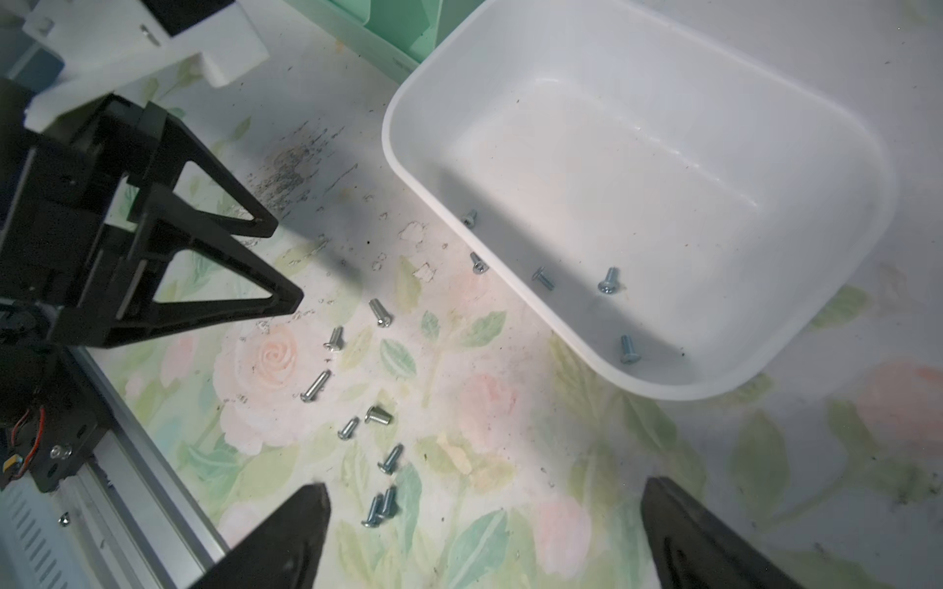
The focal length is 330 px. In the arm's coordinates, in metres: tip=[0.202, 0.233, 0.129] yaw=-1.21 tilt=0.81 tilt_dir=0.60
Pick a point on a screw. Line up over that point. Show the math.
Screw: pixel (630, 357)
Spot straight below the gripper: (521, 453)
Gap right in the picture: about 0.070 m
Gap up in the picture: about 0.054 m
Picture right, in the arm's axes = (cos(yaw), sin(yaw)) = (cos(-1.21), sin(-1.21)) = (0.353, -0.936)
Picture up, in the arm's axes = (-sin(yaw), cos(yaw)) = (0.936, 0.353)
Move = gap right * picture right + gap up * picture up = 0.070 * (0.353, -0.936) + 0.054 * (0.936, 0.353) = (0.075, -0.046) m
New position = tip + move = (0.202, 0.233) + (0.075, -0.046) = (0.277, 0.187) m
Length of the move = sqrt(0.075^2 + (-0.046)^2) = 0.088 m
Lined up before the move (within 0.02 m)? 0.088 >= 0.02, so no
